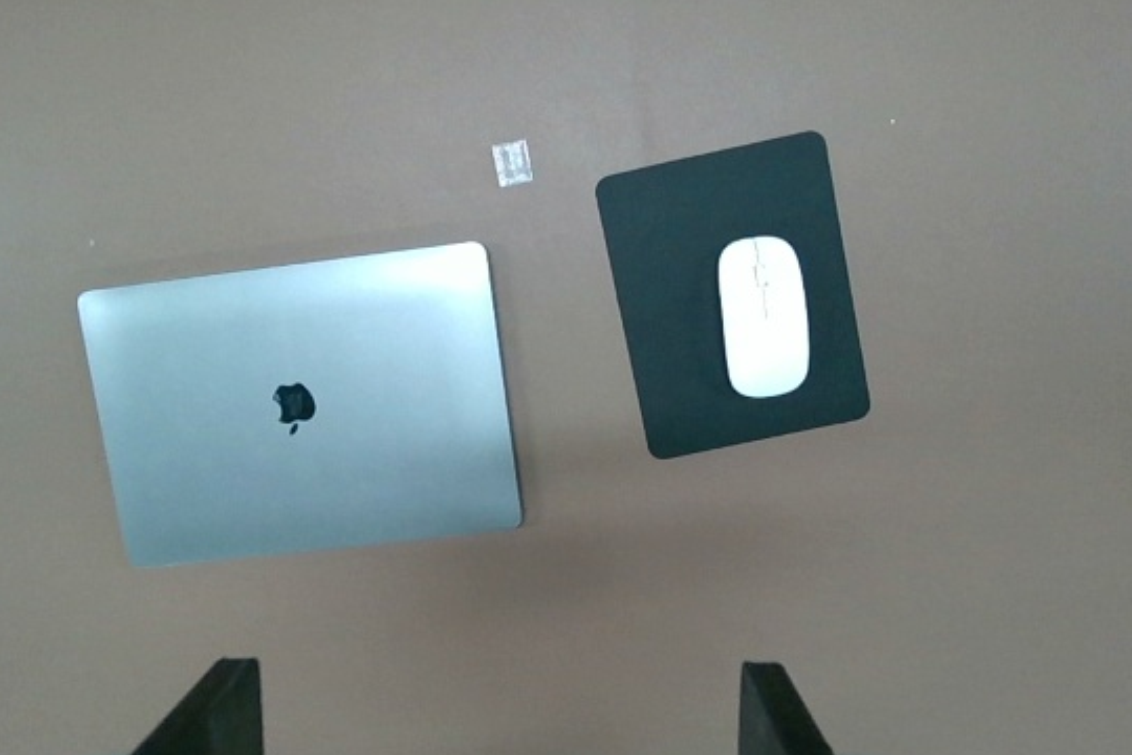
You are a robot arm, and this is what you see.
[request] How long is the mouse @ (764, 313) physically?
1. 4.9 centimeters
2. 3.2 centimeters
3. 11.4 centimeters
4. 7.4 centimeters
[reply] 3.
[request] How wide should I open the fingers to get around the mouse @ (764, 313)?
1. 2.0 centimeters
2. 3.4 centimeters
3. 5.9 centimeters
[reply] 3.
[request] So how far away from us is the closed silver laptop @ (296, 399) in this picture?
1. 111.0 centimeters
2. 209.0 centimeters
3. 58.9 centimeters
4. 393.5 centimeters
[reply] 3.
